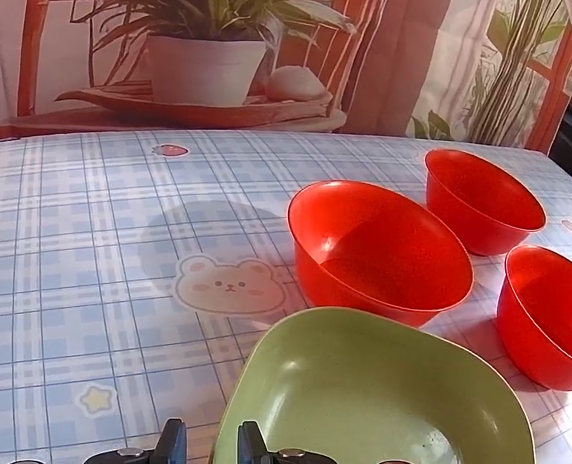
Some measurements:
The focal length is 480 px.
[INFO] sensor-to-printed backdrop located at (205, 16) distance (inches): 19
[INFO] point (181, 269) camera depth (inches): 11
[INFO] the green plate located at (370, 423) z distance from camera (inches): 8
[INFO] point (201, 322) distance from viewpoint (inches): 10
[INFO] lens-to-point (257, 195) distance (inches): 15
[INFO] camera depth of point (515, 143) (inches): 32
